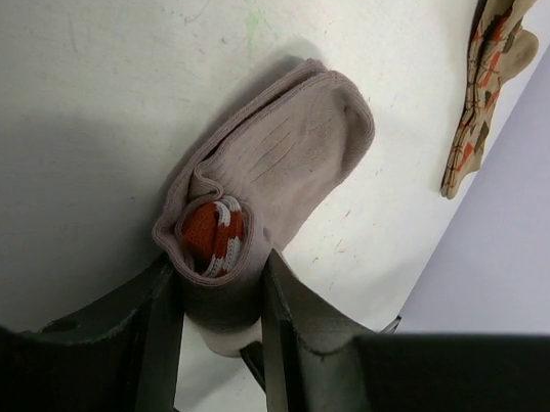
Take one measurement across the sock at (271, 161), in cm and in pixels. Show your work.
True size ≈ 10.0 cm
Edge pixels: (186, 313), (325, 68)
Size in pixels = sqrt((325 - 186)^2 + (313 - 68)^2) = 282 px
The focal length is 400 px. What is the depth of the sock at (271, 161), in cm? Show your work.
Distance = focal length * true size / size in pixels = 400 * 10.0 / 282 = 14.2 cm
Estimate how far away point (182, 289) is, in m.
0.129
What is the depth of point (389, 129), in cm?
26.1
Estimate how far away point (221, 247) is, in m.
0.121
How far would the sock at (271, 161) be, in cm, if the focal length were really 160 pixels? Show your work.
Distance = focal length * true size / size in pixels = 160 * 10.0 / 282 = 5.7 cm
